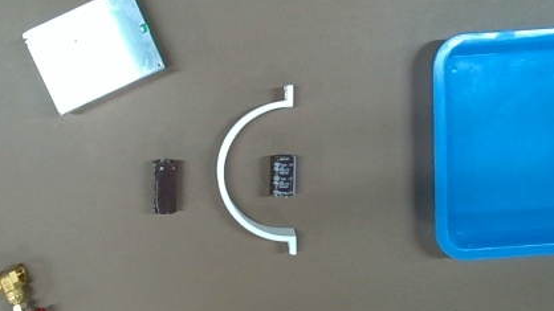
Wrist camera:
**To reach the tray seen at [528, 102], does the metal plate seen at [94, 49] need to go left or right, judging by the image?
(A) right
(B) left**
A

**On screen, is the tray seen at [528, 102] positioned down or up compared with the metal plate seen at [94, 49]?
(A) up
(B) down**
B

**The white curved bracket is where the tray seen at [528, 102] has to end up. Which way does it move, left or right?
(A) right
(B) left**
B

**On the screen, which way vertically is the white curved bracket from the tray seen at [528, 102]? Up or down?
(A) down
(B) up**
A

